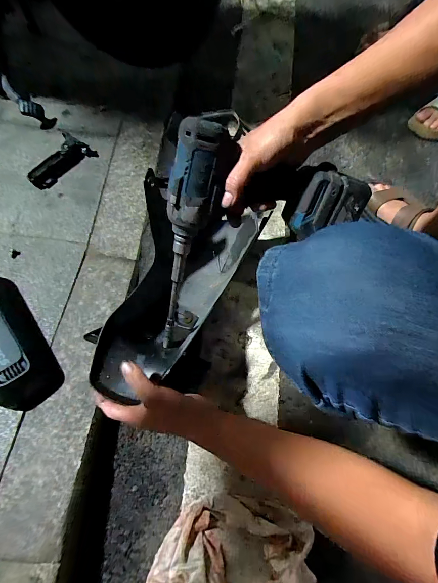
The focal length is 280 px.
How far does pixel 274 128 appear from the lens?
12.45 inches

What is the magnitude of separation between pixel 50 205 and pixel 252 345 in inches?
21.24

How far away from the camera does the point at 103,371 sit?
40.7cm

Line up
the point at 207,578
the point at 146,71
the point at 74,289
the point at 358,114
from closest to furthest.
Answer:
1. the point at 358,114
2. the point at 207,578
3. the point at 74,289
4. the point at 146,71

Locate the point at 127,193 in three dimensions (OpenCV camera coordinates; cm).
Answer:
(-21.2, -22.9, 66.1)

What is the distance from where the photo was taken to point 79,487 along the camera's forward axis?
447 mm

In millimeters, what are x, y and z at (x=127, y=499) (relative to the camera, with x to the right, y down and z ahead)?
(-154, 348, 475)

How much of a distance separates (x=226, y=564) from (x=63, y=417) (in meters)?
0.347

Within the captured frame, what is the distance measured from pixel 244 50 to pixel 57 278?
0.770 m

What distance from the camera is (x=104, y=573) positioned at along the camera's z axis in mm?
438

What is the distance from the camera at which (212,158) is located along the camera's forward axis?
318mm

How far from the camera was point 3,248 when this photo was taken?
60.0cm

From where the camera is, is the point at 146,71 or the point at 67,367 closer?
the point at 67,367

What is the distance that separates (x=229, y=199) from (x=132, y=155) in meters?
0.467

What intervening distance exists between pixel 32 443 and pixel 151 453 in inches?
7.47

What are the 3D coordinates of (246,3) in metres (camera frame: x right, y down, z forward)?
(0.080, -0.849, 0.837)

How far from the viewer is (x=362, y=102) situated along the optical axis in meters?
0.298

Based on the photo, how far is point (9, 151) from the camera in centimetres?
66.5

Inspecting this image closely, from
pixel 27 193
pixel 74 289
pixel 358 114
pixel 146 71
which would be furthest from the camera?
pixel 146 71

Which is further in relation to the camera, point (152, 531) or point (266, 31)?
point (266, 31)

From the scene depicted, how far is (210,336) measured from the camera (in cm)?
55.0

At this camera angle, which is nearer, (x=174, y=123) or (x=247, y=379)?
(x=174, y=123)

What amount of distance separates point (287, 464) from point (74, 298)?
0.472 m
